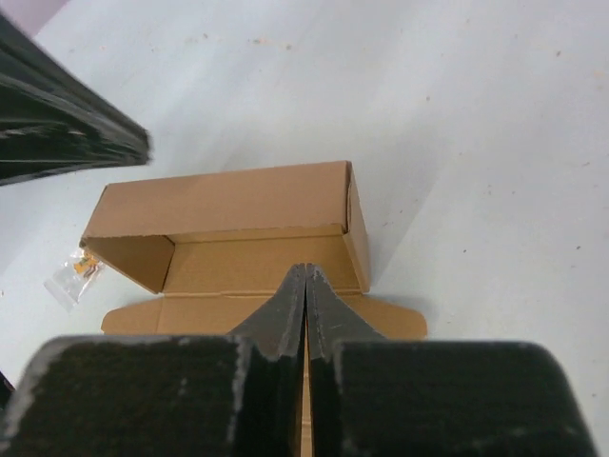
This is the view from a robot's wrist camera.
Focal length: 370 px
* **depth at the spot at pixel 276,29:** 44 cm.
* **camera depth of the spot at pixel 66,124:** 16 cm.
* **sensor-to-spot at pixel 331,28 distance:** 42 cm.
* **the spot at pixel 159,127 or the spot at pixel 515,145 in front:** The spot at pixel 515,145.
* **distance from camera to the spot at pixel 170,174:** 38 cm.
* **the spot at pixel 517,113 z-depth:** 32 cm.
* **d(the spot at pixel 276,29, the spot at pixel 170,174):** 21 cm.
